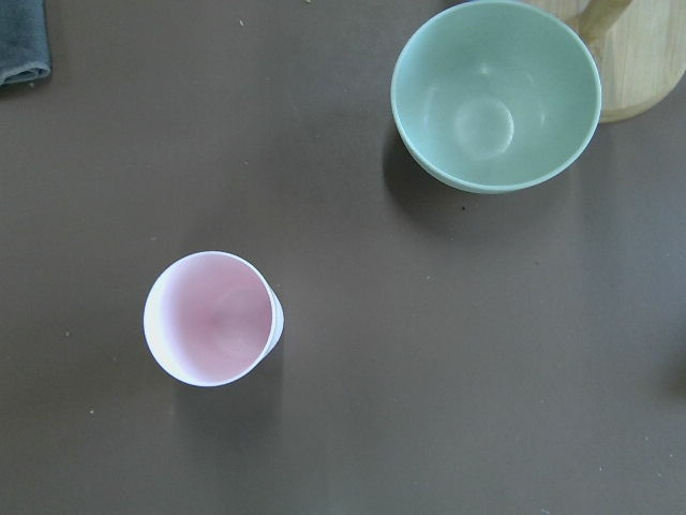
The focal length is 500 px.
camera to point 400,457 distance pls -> about 34.1 cm
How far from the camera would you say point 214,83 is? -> about 39.5 cm
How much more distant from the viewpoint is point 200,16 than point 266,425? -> about 5.5 cm
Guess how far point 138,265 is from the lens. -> about 37.5 cm
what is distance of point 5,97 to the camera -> about 40.5 cm
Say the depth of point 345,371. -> about 35.3 cm
